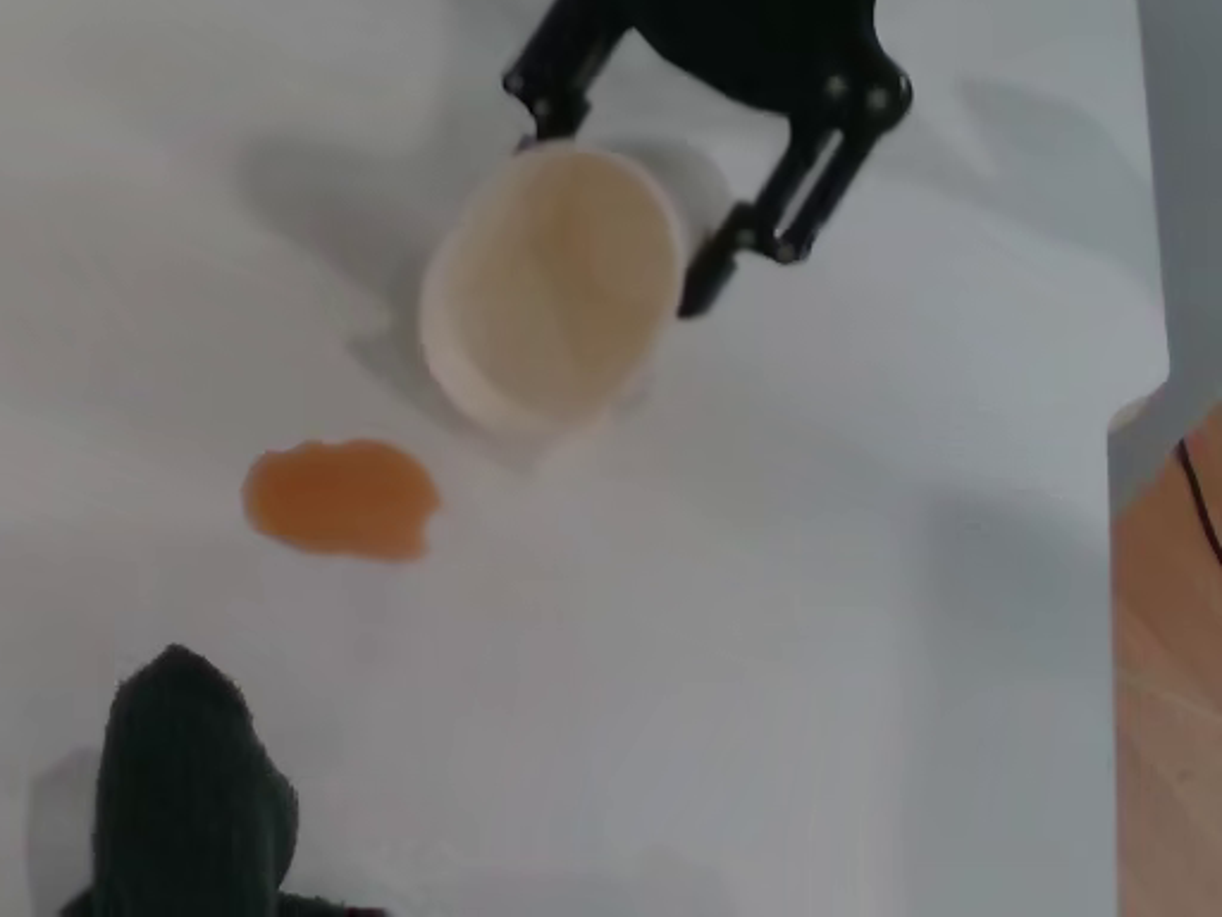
Input: Give the true size of the blot along its longest axis. No need to be exact. Don't use digits.
Output: five centimetres
Input: In this picture, how far from the camera is the cup? No need to be exact. Don't use digits.
Output: thirty-nine centimetres
